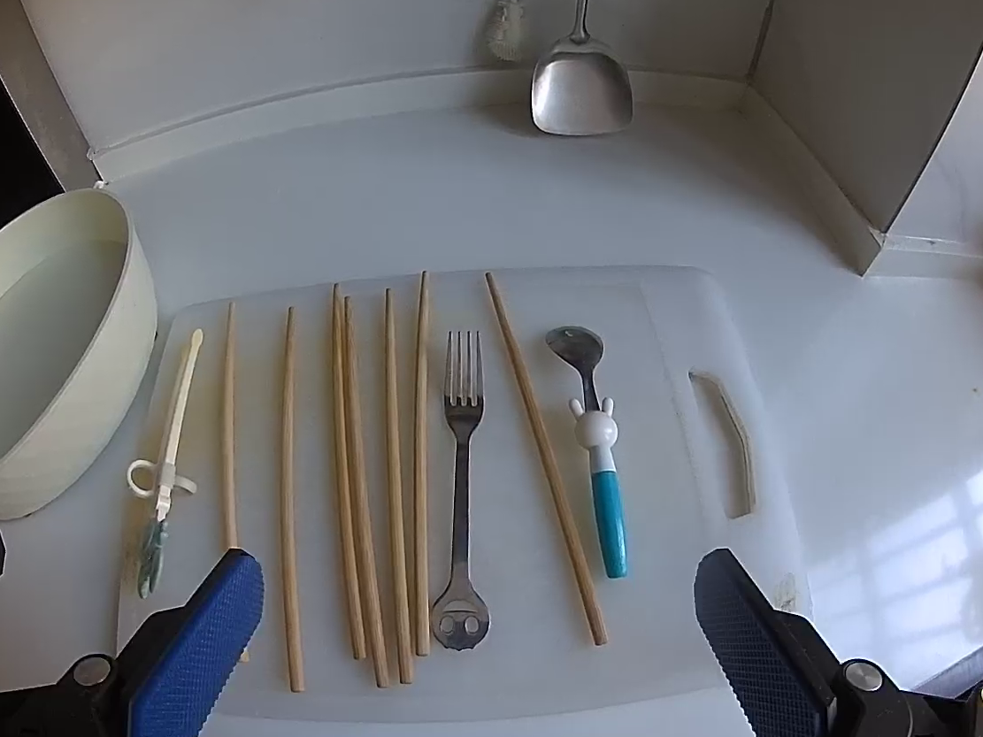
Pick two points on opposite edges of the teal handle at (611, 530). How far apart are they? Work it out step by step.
Real size ≈ 5.6 cm
Edges: (603, 469), (617, 577)
Apparent size = √((617 - 603)² + (577 - 469)²) = 109 px
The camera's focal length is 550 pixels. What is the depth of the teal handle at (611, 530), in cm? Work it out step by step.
Depth = focal length · real size / apparent size = 550 · 5.6 / 109 = 28.3 cm
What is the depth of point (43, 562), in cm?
27.7
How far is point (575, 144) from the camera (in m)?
0.455
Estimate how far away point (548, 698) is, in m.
0.238
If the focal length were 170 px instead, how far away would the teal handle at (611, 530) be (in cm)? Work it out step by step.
Depth = focal length · real size / apparent size = 170 · 5.6 / 109 = 8.7 cm
